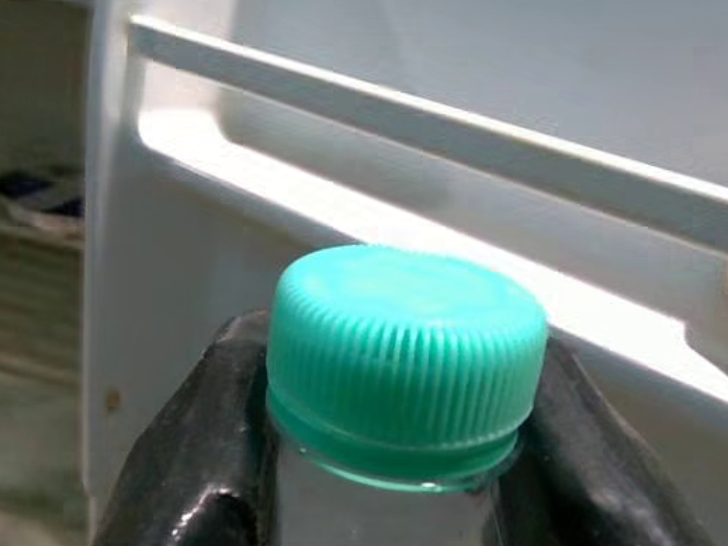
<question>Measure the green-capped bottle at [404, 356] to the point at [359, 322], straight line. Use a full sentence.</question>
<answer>The straight-line distance between the green-capped bottle at [404, 356] and the point at [359, 322] is 0.6 cm.</answer>
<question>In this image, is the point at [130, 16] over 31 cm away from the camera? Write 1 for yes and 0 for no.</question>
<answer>0</answer>
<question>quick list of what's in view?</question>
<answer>capped bottle, black gripper fingers, white panel with a ledge</answer>
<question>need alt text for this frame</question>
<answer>A black gripper holds a bottle with a ridged teal-green cap in front of a sunlit white panel.</answer>
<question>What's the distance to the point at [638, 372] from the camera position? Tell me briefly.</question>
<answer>The scene depth at the point at [638, 372] is 14.5 cm.</answer>
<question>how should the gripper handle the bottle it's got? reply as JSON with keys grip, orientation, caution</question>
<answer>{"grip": "hold below the cap with moderate force", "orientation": "keep upright", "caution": "don't squeeze hard or twist the cap"}</answer>
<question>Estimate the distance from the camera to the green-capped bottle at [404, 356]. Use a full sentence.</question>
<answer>The green-capped bottle at [404, 356] lies at roughly 5.7 cm from the camera.</answer>
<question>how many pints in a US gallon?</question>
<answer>There are 8 US pints in a US gallon.</answer>
